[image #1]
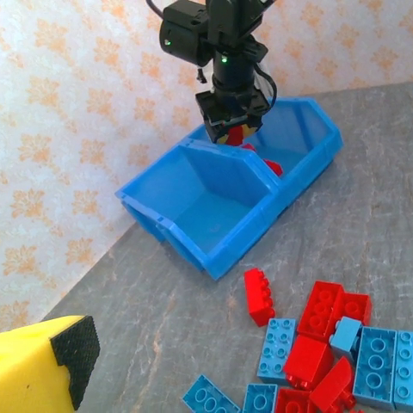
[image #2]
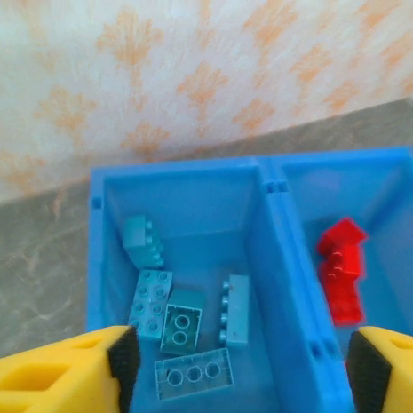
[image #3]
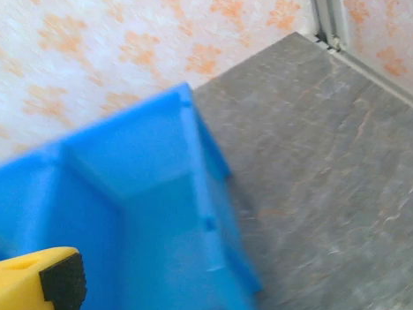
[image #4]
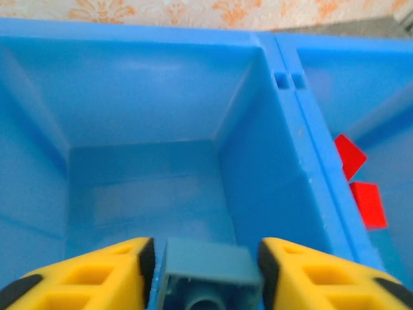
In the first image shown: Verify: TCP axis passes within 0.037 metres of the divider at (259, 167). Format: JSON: {"answer": false}
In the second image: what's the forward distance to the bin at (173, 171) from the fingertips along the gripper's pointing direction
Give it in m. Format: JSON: {"answer_m": 0.212}
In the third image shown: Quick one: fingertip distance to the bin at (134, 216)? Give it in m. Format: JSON {"answer_m": 0.334}
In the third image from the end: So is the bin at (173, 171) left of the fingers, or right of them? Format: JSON {"answer": "left"}
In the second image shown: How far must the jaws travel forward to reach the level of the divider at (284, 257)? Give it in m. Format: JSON {"answer_m": 0.156}
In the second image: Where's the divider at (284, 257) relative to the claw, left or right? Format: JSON {"answer": "right"}
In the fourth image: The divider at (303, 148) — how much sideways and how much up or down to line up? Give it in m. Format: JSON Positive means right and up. {"right_m": 0.046, "up_m": 0.023}
